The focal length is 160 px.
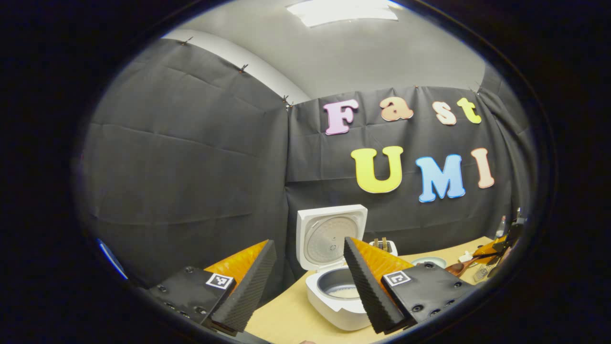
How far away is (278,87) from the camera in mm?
2235

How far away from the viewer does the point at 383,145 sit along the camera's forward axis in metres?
0.94

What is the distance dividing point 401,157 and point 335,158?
1.577ft

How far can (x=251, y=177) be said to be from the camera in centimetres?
94.7

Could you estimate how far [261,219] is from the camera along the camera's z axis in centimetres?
94.9

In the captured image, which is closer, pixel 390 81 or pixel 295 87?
pixel 390 81

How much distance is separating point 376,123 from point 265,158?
88.3cm

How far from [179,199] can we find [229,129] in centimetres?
55.6

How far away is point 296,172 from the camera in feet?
4.00

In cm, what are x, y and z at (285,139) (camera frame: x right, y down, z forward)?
(-18.5, -35.8, 135.2)

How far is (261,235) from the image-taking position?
91.4 cm

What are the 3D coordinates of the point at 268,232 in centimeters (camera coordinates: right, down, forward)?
(-25.9, 47.2, 97.5)

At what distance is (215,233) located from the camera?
0.65 m

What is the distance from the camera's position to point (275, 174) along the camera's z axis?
114.6 cm

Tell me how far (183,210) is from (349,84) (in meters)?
3.40

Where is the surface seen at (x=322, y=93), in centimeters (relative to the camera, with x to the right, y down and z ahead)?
(39.5, -209.7, 306.4)

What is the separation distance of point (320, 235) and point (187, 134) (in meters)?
0.79

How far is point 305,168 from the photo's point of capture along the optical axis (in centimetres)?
119.2

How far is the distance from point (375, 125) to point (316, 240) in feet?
3.24

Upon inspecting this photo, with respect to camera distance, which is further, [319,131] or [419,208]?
[319,131]

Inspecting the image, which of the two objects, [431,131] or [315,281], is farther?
[431,131]

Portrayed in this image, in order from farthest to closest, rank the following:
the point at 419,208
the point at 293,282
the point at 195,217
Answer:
the point at 293,282 > the point at 419,208 > the point at 195,217

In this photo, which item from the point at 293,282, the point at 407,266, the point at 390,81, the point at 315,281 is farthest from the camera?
the point at 390,81
